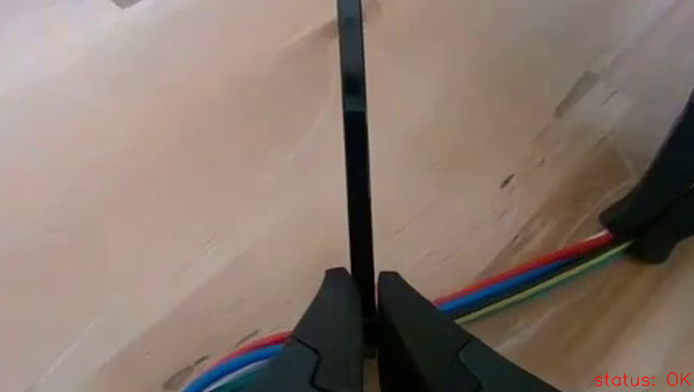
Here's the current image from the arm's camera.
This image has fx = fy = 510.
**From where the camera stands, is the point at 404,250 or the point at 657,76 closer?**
the point at 404,250

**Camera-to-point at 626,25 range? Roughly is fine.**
roughly 17 centimetres

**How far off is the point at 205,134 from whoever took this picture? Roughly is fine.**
roughly 13 centimetres

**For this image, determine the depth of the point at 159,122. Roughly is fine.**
roughly 13 centimetres

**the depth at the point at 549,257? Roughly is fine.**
roughly 12 centimetres

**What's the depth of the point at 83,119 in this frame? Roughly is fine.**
roughly 12 centimetres

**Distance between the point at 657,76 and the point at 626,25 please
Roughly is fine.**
roughly 2 centimetres

